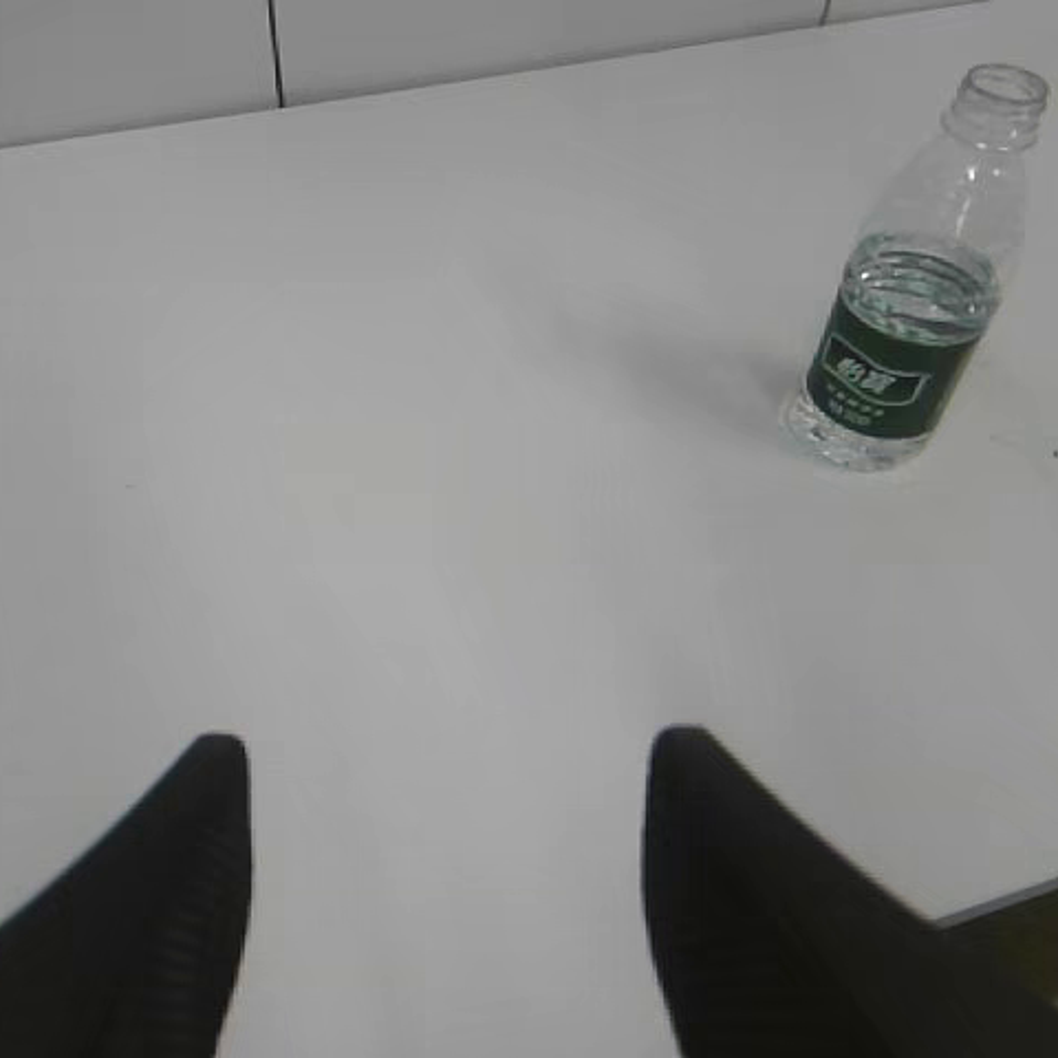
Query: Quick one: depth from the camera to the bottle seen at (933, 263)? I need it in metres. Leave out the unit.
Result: 0.389
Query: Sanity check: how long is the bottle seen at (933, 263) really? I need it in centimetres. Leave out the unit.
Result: 15.6
